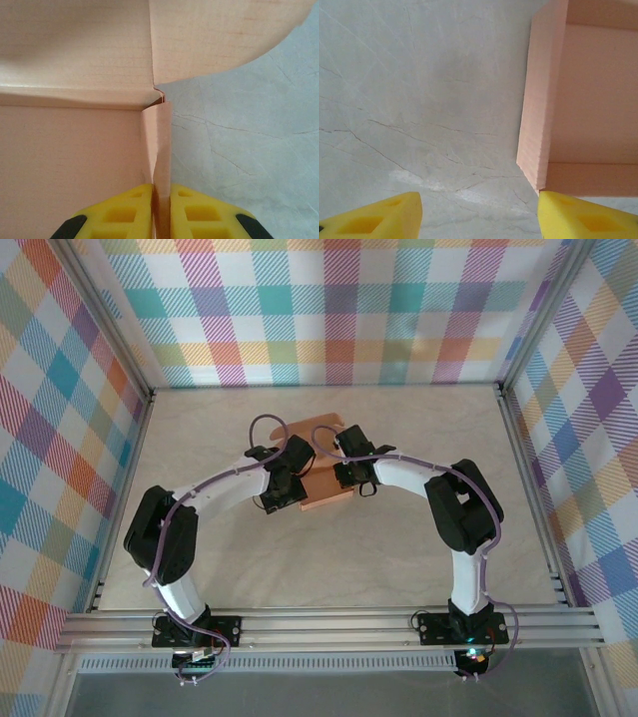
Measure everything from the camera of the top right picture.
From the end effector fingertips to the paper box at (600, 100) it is 0.122 m.
